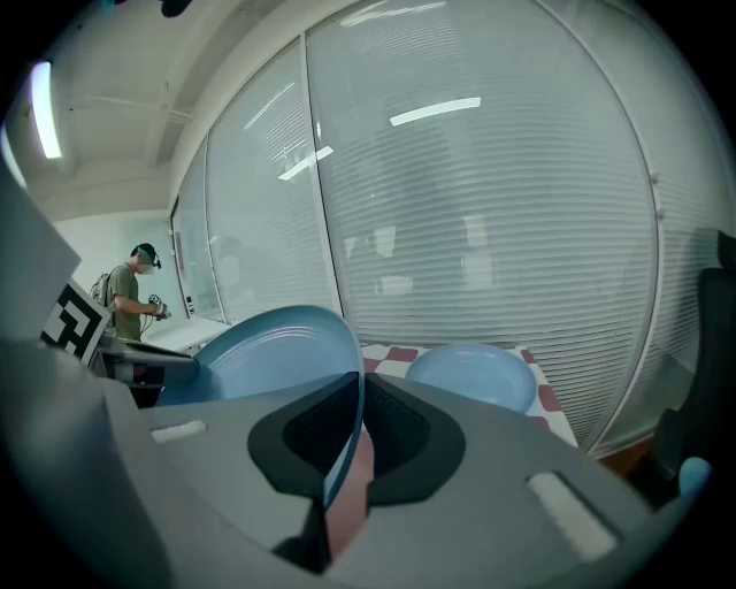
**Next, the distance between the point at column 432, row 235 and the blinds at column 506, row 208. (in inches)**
7.6 in

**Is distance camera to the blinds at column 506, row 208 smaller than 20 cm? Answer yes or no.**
no

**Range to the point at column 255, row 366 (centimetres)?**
16.1 cm

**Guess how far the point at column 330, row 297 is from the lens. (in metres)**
0.593 m

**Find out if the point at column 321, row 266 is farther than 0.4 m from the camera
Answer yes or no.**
yes

